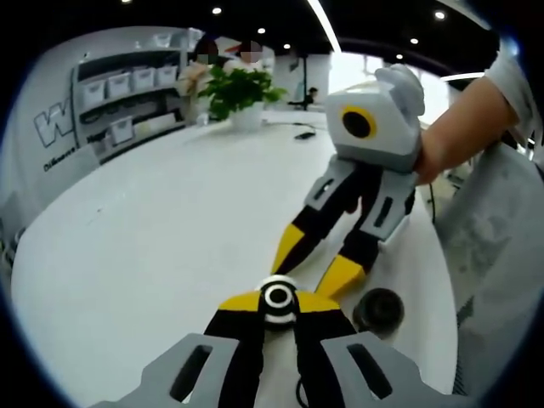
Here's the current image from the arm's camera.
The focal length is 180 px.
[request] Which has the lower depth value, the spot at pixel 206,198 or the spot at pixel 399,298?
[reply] spot at pixel 399,298
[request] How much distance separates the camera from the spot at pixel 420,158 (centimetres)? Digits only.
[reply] 12.5
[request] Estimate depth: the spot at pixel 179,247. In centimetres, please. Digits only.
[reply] 18.1
